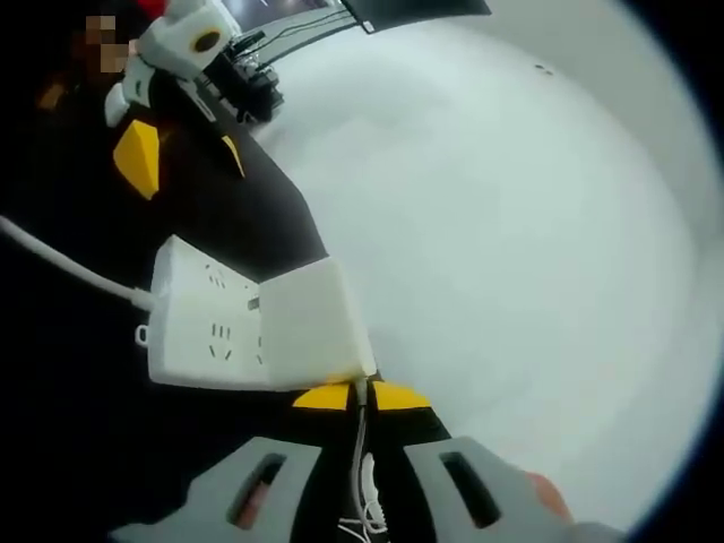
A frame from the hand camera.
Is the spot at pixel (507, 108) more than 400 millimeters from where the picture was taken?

yes

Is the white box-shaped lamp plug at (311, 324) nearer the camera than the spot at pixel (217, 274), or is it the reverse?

the white box-shaped lamp plug at (311, 324)

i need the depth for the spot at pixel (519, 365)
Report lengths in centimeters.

roughly 49.5 centimeters

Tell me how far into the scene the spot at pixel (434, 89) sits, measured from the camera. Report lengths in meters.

roughly 0.814 meters

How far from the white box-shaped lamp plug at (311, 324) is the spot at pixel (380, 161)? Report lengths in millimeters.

roughly 770 millimeters

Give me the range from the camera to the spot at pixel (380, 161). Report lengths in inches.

roughly 30.1 inches

